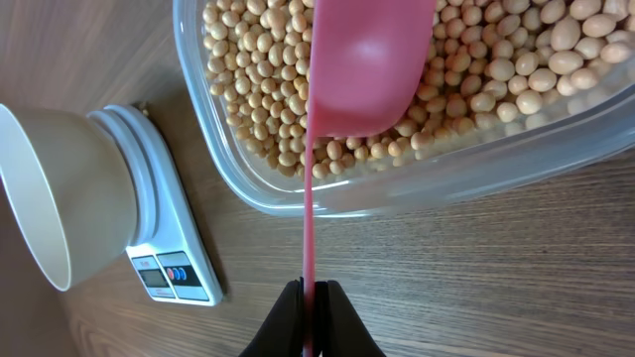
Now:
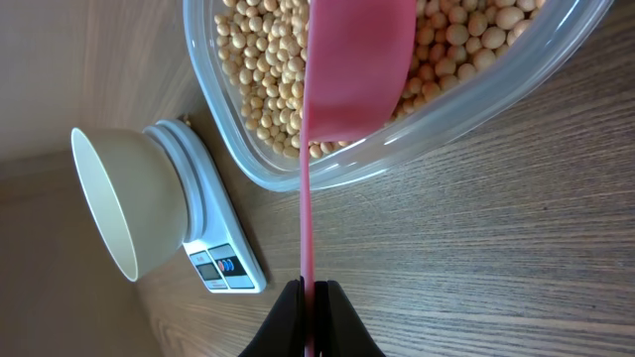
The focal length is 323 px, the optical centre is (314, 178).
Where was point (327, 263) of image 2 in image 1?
hidden
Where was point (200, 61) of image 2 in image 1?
[189, 53]
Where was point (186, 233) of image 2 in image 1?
[132, 237]
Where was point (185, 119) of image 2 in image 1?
[141, 107]
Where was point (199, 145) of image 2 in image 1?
[158, 139]
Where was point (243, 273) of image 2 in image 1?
[197, 283]
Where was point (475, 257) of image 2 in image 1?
[464, 291]
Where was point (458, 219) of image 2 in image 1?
[452, 252]
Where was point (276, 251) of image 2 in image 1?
[238, 263]
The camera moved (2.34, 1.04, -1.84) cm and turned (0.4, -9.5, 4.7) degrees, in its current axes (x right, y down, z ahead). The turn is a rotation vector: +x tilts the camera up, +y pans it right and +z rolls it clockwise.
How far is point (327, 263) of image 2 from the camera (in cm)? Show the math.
Same point in image 1: hidden, so can't triangulate
Depth ≈ 25.7 cm
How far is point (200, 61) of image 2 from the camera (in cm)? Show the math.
Same point in image 1: (189, 53)
Lens distortion: small
Without the rotation = (189, 53) rotated by (-0.4, 9.5, -4.7) degrees = (239, 70)
Disparity in x = 239 − 200 = 39 px
Pixels from centre = 239 − 314 = -75 px
Depth = (focal length × move right − pixels from centre × move ahead) / disparity = (323 × 2.34 − (-75) × (-1.84)) / 39 = (755.82 − 138) / 39 = 617.82 / 39 = 15.8 cm
